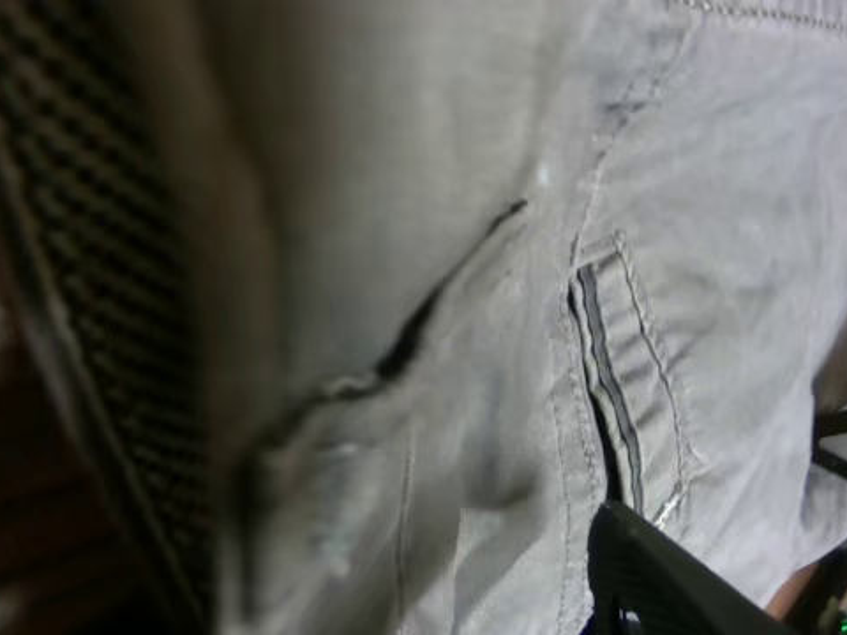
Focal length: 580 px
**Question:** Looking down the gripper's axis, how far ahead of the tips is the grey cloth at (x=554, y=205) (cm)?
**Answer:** approximately 5 centimetres

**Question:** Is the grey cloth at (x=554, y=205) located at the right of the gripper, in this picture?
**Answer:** yes

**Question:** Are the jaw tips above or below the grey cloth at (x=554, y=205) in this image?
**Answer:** below

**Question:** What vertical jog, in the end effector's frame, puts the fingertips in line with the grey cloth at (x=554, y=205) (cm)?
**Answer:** 4 centimetres up

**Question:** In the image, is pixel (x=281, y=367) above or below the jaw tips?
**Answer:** above

